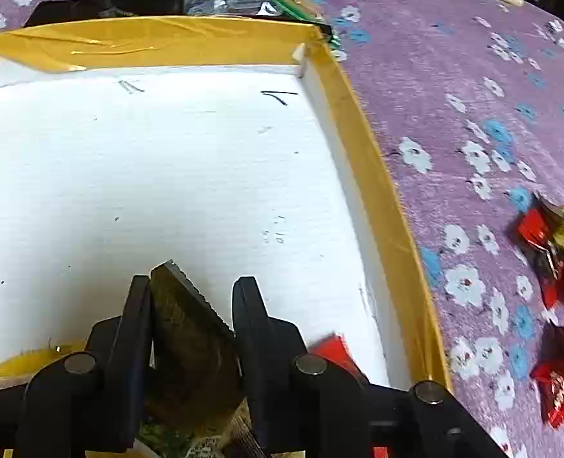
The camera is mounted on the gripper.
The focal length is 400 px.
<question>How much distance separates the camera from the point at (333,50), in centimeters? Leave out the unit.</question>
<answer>30.9</answer>
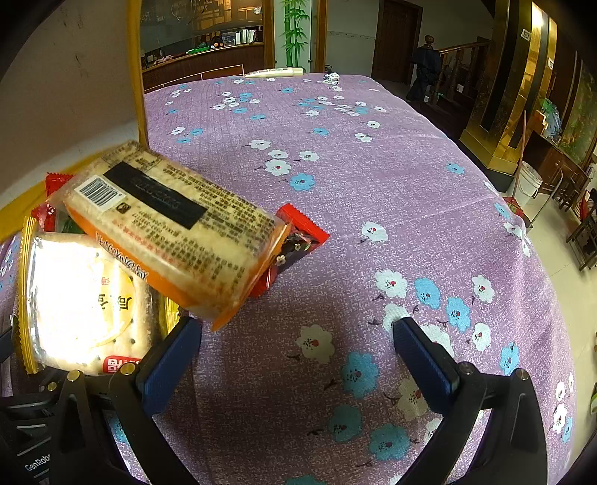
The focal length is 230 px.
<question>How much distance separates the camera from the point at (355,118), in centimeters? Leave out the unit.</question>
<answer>26.5</answer>
